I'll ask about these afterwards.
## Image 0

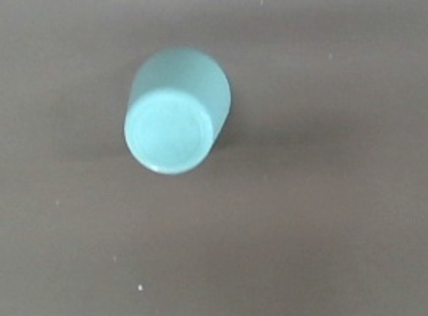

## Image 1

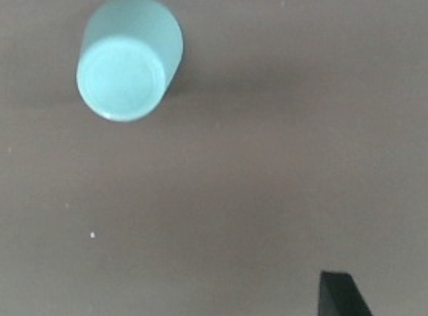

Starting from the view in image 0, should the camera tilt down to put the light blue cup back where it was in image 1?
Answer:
Yes.
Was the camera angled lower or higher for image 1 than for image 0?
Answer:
Lower.
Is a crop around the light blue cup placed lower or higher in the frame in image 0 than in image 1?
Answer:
Lower.
